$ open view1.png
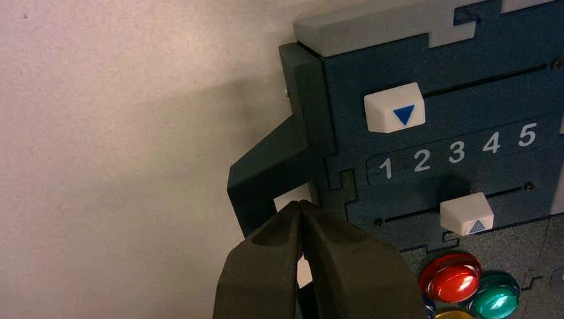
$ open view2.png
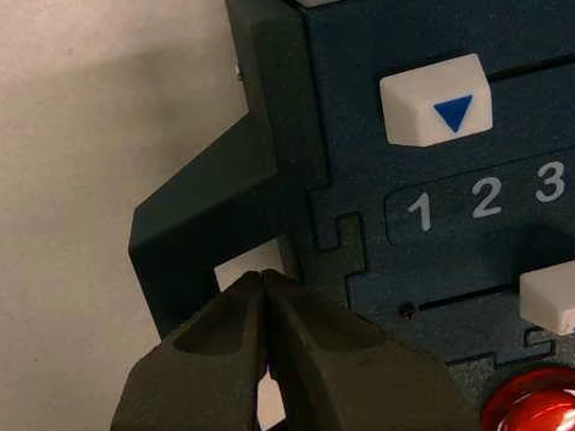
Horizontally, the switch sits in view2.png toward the right.
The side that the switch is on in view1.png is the right.
